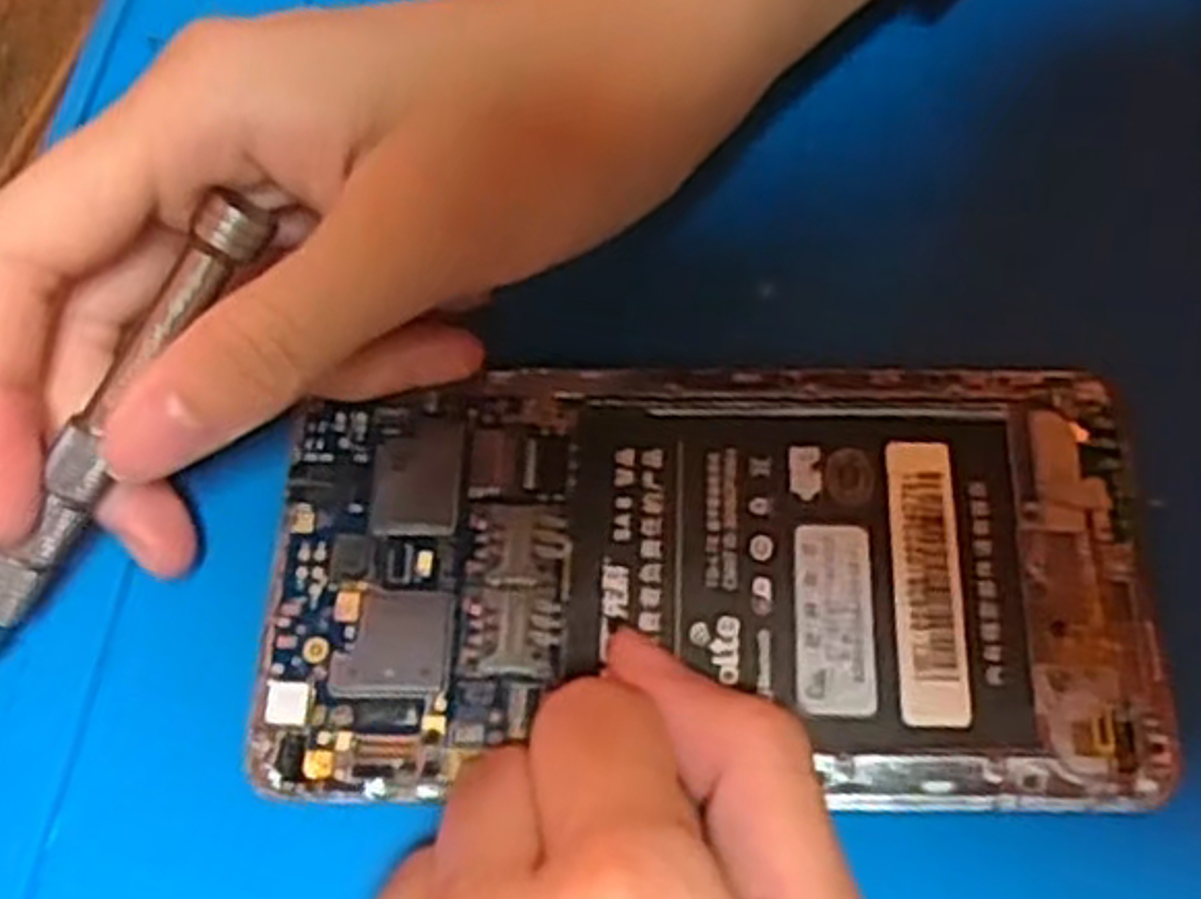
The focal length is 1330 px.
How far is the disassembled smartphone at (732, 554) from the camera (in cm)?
21.7
